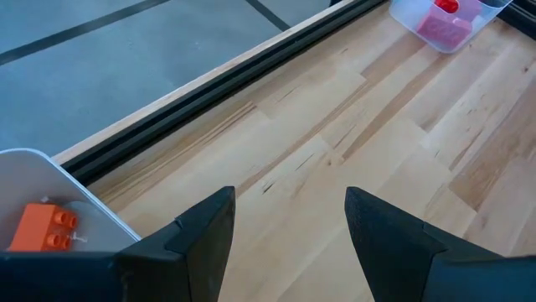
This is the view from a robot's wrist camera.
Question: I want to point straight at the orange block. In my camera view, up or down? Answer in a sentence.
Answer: In the gripper's camera frame, the direction toward the orange block is down.

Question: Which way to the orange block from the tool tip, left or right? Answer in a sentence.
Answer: Relative to the end effector, the orange block falls on the left.

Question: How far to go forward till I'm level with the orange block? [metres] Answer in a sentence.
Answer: Moving straight along its axis, the tool tip reaches the level of the orange block after 0.070 m.

